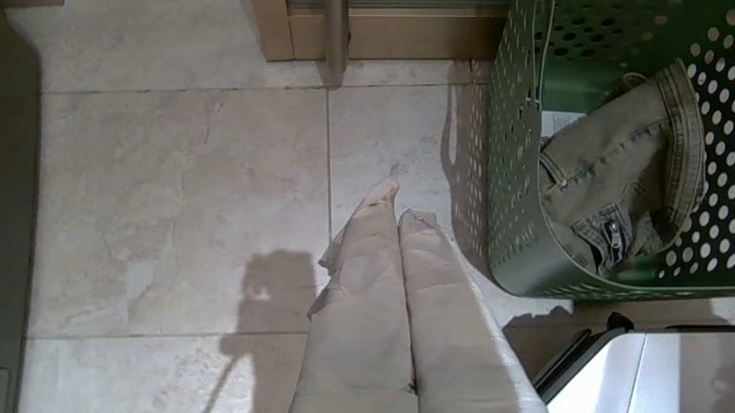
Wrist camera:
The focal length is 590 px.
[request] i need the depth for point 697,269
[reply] It's about 65.9cm away.
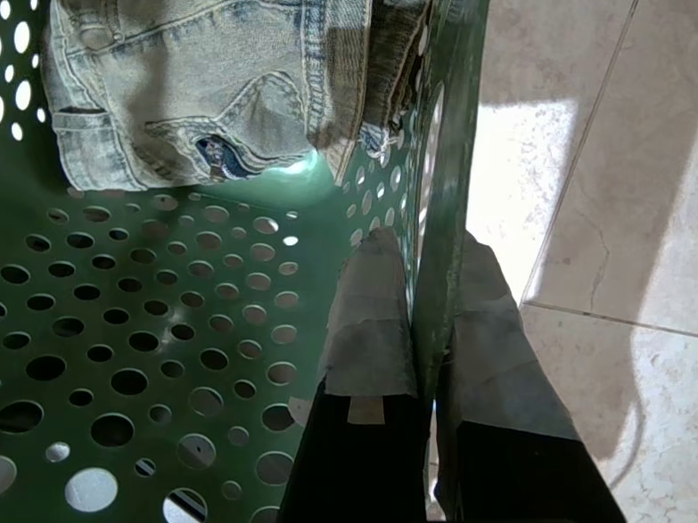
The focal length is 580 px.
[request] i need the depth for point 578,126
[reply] It's about 45.0cm away.
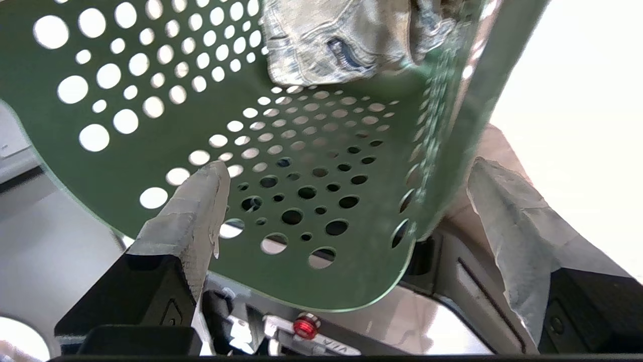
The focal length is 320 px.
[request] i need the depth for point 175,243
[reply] It's about 8.1cm away.
